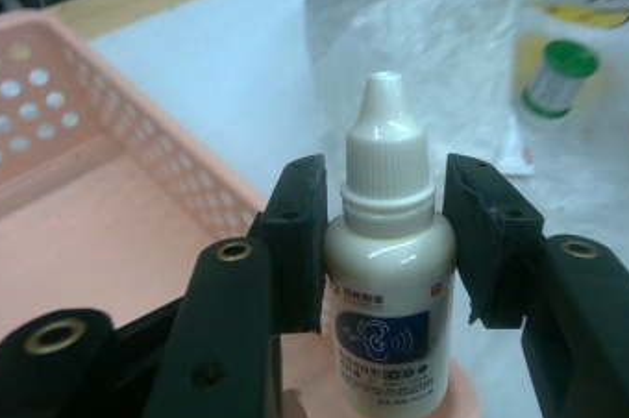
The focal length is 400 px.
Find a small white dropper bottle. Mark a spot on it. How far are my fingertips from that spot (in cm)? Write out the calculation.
Where the fingertips would meet: pixel (382, 197), depth ~ 10.8 cm
Small white dropper bottle: pixel (389, 270), depth ~ 7.8 cm
Forward = object depth - fingertip depth = 7.8 - 10.8 = -3.0 cm
Right of the fingertips ~ 0.0 cm
Down from the fingertips ~ 1.6 cm
Total distance = sqrt(forward**2 + right**2 + down**2) = sqrt((-3.0)**2 + 0.0**2 + 1.6**2) = 3.4 cm
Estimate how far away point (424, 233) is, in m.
0.080
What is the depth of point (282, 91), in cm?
30.8
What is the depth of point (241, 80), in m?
0.312
